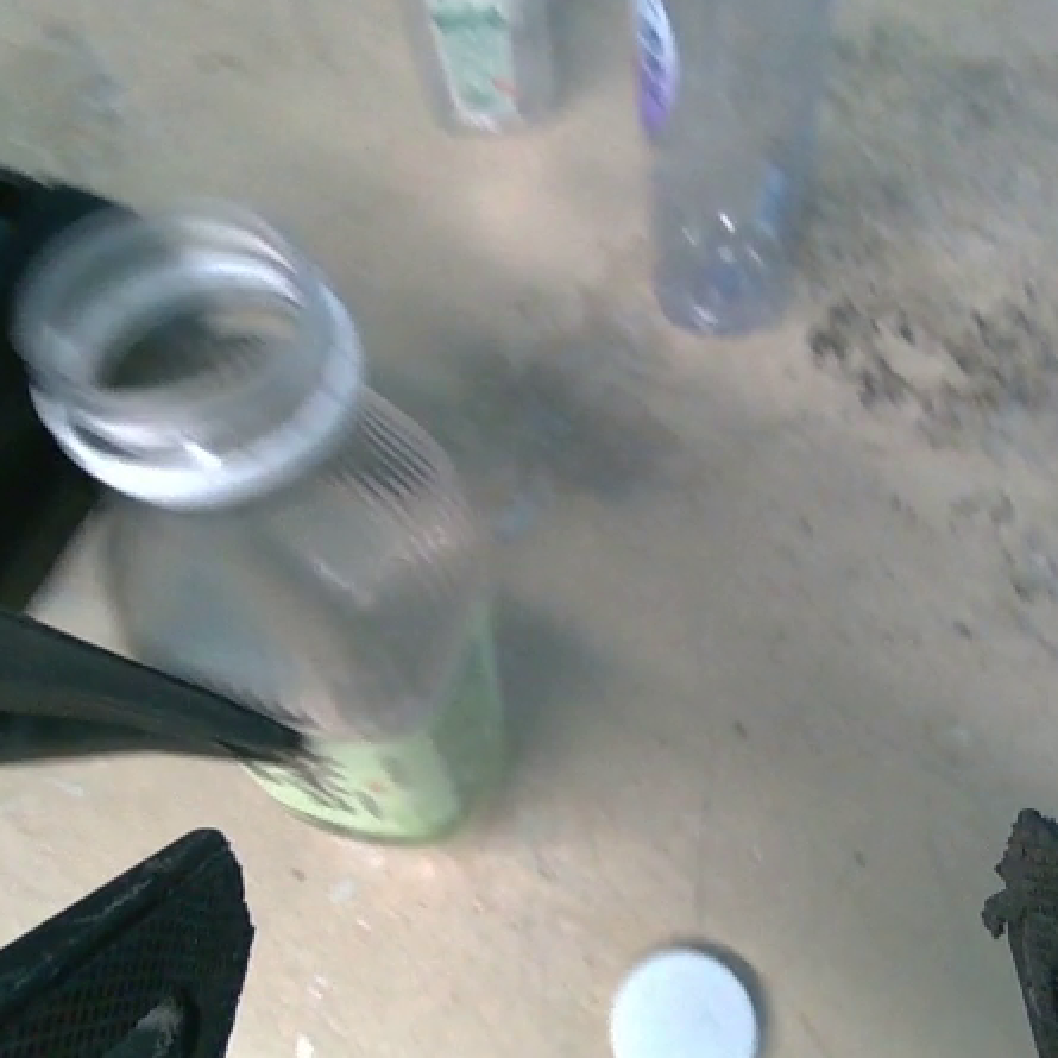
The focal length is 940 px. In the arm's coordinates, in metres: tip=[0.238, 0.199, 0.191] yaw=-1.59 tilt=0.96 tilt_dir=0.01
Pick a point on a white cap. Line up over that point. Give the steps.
White cap: pixel (685, 1028)
Spot straight below the gripper: (657, 976)
Offset right in the image ≈ 0.007 m
Offset up in the image ≈ -0.013 m
Image right, in the arm's axes = (cos(yaw), sin(yaw)) = (cos(-1.59), sin(-1.59)) = (-0.019, -1.000)
Image up, in the arm's axes = (-sin(yaw), cos(yaw)) = (1.000, -0.019)
Move = offset right * image right + offset up * image up = 0.007 * (-0.019, -1.000) + (-0.013) * (1.000, -0.019) = (-0.013, -0.007) m
Target = tip + move = (0.238, 0.199) + (-0.013, -0.007) = (0.225, 0.192) m
Distance to move = sqrt((-0.013)^2 + (-0.007)^2) = 0.015 m
Already lined up (within 0.02 m)? 0.015 < 0.02, so yes
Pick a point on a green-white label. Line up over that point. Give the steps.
Green-white label: pixel (469, 51)
Spot straight below the gripper: (657, 976)
Offset right in the image ≈ -0.068 m
Offset up in the image ≈ 0.343 m
Image right, in the arm's axes = (cos(yaw), sin(yaw)) = (cos(-1.59), sin(-1.59)) = (-0.019, -1.000)
Image up, in the arm's axes = (-sin(yaw), cos(yaw)) = (1.000, -0.019)
Move = offset right * image right + offset up * image up = -0.068 * (-0.019, -1.000) + 0.343 * (1.000, -0.019) = (0.344, 0.061) m
Target = tip + move = (0.238, 0.199) + (0.344, 0.061) = (0.582, 0.260) m
Distance to move = sqrt(0.344^2 + 0.061^2) = 0.349 m
Already lined up (within 0.02 m)? 0.349 >= 0.02, so no
